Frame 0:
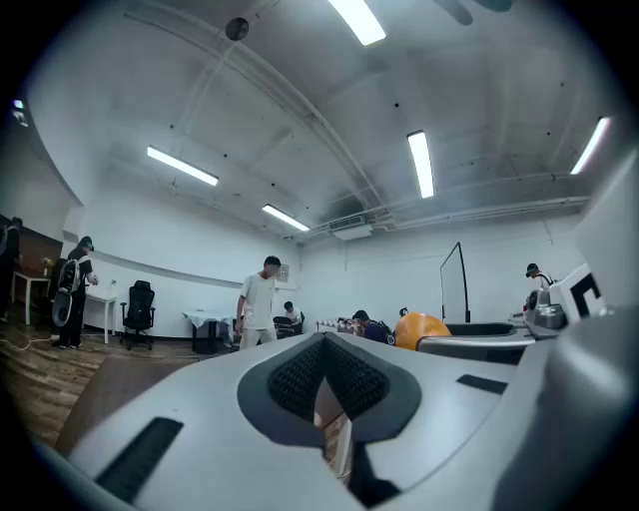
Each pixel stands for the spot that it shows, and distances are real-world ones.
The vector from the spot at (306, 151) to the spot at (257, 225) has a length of 2.49 m.
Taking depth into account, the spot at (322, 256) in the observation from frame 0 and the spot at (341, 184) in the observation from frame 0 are 2.48 m apart.
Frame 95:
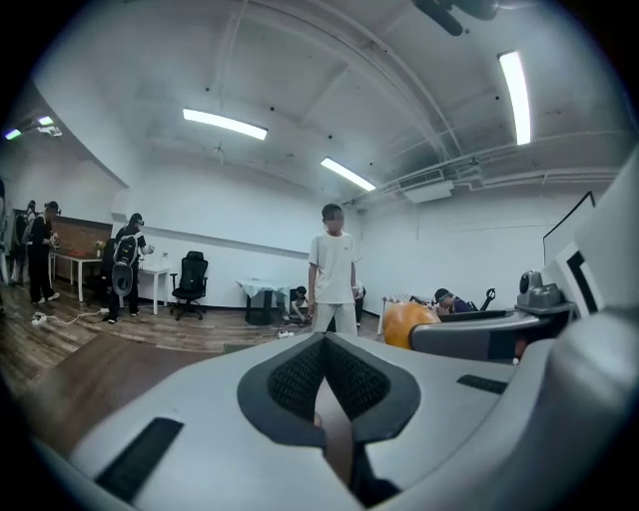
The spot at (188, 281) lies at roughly 2.28 m from the camera.
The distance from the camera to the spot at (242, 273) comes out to 3.09 m.
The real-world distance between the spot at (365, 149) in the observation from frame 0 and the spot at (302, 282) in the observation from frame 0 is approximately 4.31 m.
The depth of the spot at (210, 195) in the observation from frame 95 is 2.66 m.
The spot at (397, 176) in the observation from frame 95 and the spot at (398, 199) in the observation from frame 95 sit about 0.74 m from each other.
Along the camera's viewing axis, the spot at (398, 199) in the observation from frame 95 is 3.81 m out.
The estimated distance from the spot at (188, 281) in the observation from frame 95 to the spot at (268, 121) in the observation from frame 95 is 3.27 m.
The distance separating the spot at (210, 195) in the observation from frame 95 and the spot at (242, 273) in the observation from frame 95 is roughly 1.86 m.
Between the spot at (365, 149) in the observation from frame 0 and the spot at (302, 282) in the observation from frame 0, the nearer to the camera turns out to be the spot at (365, 149) in the observation from frame 0.
